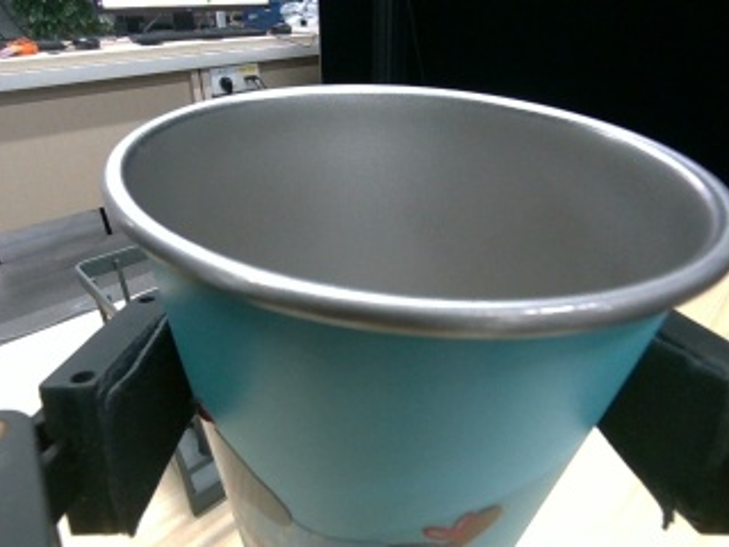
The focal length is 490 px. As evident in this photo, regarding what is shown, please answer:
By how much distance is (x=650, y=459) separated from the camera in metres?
0.079

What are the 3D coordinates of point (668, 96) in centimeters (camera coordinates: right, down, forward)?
(56.9, -33.2, 94.2)

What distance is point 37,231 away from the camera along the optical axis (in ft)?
7.046

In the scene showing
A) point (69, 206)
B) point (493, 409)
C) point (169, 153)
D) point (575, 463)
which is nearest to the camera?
point (493, 409)

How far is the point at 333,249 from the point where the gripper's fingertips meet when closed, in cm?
2.1

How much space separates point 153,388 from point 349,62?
1543mm

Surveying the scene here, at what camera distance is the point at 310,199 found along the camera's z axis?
0.115m

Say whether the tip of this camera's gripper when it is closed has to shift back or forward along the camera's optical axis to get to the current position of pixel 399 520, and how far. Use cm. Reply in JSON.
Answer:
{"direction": "back", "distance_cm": 4.9}

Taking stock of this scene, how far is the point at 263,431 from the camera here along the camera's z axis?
0.060 m

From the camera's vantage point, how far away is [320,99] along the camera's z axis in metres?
0.106

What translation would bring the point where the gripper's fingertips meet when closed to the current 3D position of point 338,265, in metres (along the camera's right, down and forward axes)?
(-0.013, -0.008, 0.012)

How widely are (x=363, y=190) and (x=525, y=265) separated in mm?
42

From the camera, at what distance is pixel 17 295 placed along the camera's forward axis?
166.8cm

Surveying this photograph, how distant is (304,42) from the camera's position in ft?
5.641

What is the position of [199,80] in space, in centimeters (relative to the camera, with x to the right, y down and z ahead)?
(-53.0, -61.7, 155.2)

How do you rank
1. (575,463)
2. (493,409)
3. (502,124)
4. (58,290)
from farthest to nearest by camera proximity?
1. (58,290)
2. (575,463)
3. (502,124)
4. (493,409)

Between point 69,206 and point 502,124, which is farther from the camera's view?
point 69,206

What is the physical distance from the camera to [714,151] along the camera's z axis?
0.907 meters

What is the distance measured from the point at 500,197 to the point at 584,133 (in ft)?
0.074

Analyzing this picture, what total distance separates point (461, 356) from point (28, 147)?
1.610m

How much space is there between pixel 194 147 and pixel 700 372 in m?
0.088

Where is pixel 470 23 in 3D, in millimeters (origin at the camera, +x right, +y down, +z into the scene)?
(265, -629, 1248)

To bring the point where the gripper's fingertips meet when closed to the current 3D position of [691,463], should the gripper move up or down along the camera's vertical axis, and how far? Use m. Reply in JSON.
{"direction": "down", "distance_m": 0.020}

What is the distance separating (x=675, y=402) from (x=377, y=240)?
0.239 ft

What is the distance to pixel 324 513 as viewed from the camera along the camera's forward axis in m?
0.066

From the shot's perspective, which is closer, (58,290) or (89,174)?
(89,174)

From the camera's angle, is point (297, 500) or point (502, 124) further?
point (502, 124)
